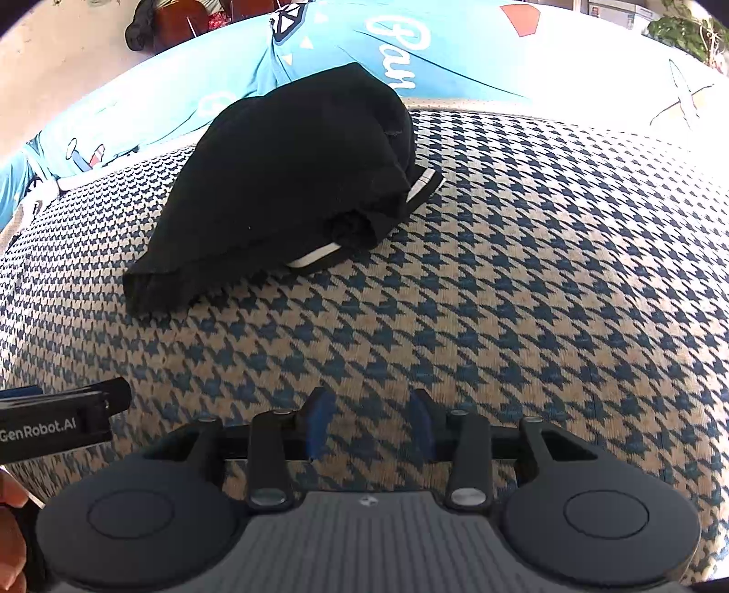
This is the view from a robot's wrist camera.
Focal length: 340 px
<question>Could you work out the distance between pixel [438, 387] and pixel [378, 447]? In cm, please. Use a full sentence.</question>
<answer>The vector from pixel [438, 387] to pixel [378, 447] has a length of 4.5 cm.</answer>
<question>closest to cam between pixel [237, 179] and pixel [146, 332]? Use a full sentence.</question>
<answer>Comparing pixel [237, 179] and pixel [146, 332], the smaller distance from the camera belongs to pixel [237, 179].</answer>
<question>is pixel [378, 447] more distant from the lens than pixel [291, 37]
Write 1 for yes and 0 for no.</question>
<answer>0</answer>
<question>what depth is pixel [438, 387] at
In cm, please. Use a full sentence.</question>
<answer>The distance from the camera to pixel [438, 387] comes out to 17.3 cm.</answer>
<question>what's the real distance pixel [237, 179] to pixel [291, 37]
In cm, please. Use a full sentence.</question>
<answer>The 3D distance between pixel [237, 179] and pixel [291, 37] comes to 34.2 cm.</answer>
